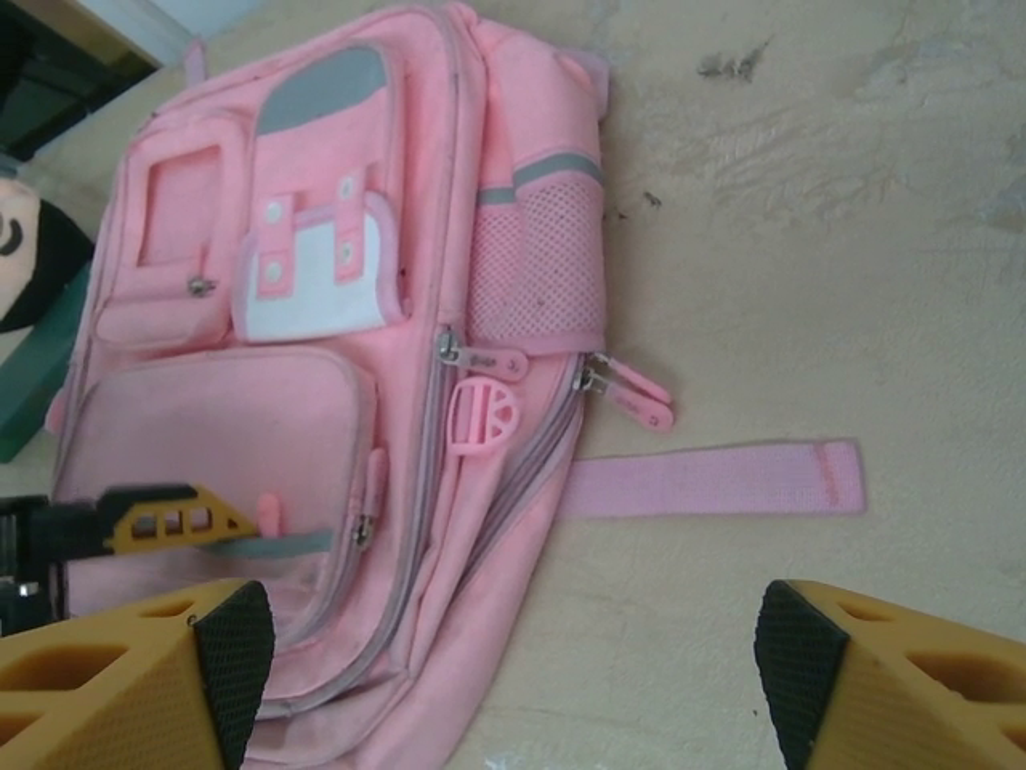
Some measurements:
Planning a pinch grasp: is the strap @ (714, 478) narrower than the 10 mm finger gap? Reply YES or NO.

NO

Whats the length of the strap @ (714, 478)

115 mm

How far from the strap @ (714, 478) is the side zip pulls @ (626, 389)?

51 mm

